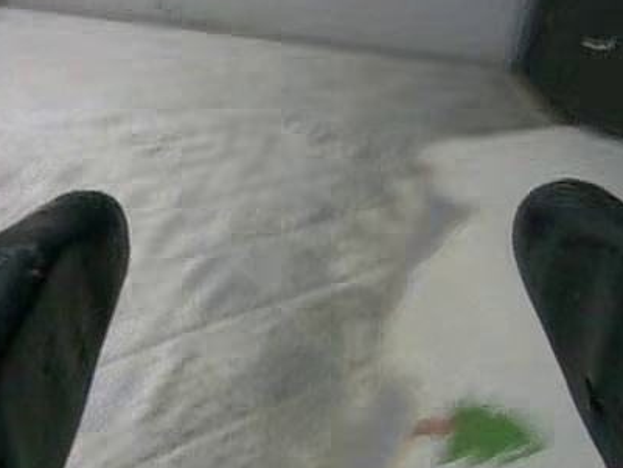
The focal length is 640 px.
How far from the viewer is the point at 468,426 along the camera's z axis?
322 mm

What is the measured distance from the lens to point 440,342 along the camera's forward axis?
383 mm

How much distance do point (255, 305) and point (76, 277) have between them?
20.00 inches

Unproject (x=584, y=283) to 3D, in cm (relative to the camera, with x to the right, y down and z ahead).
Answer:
(3.5, 0.6, 8.4)

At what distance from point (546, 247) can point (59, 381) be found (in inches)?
2.72

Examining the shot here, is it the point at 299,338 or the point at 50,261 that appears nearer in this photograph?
the point at 50,261

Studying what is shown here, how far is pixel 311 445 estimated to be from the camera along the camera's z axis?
0.46 m

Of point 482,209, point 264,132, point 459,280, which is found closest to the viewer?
point 459,280

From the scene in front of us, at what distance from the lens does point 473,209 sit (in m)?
0.50

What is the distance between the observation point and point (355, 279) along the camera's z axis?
647 mm

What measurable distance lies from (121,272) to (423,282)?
35.8 cm

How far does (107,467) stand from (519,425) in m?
0.26

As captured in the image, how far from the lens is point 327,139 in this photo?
3.062 ft

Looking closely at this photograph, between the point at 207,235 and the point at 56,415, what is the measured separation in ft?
1.97

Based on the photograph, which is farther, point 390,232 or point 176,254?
point 390,232

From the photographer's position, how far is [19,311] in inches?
2.54

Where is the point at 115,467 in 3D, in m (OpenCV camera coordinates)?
(-0.127, 0.150, 0.420)

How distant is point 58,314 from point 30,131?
846 mm

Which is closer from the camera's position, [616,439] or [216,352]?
[616,439]

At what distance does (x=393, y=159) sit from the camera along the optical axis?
0.90 m

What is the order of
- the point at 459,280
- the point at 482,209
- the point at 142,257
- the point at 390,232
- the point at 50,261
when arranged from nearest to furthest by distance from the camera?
the point at 50,261, the point at 459,280, the point at 482,209, the point at 142,257, the point at 390,232

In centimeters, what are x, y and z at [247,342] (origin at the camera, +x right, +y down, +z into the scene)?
(-5.4, 9.0, 53.9)

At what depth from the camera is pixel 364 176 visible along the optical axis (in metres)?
0.84
